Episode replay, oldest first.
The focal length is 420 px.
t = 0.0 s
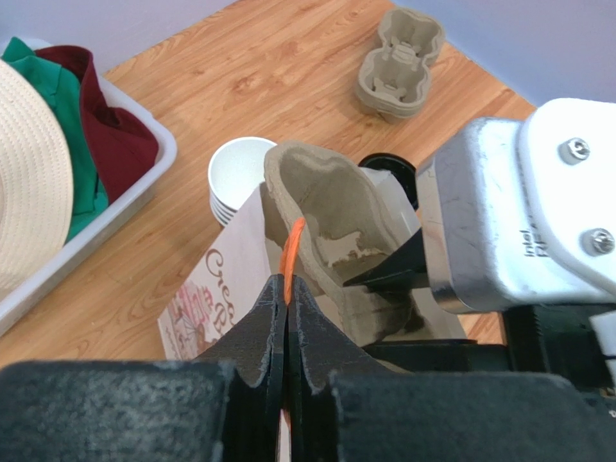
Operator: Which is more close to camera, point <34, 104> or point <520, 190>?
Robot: point <520, 190>
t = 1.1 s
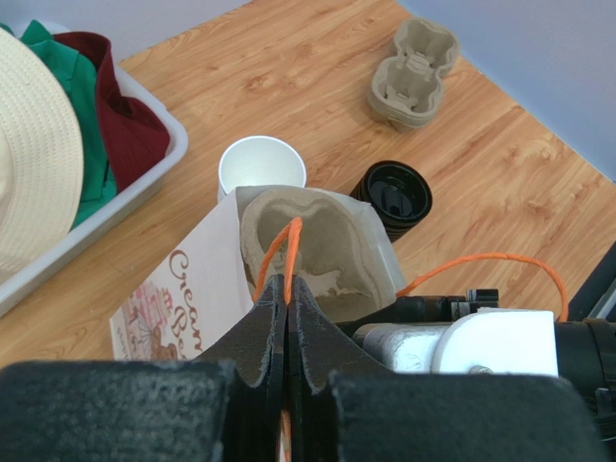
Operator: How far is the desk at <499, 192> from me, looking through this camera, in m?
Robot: about 0.659 m
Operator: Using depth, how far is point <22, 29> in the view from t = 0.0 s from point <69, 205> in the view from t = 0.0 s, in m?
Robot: about 0.266 m
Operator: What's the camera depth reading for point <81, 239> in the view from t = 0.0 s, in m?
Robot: about 0.399 m
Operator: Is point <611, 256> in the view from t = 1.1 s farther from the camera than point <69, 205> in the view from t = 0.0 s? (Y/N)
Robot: Y
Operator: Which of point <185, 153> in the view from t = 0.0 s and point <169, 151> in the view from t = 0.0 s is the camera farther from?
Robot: point <185, 153> in the view from t = 0.0 s
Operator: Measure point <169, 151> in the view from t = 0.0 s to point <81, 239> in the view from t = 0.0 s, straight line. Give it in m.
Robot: about 0.133 m
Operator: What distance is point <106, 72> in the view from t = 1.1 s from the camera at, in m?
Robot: about 0.418 m
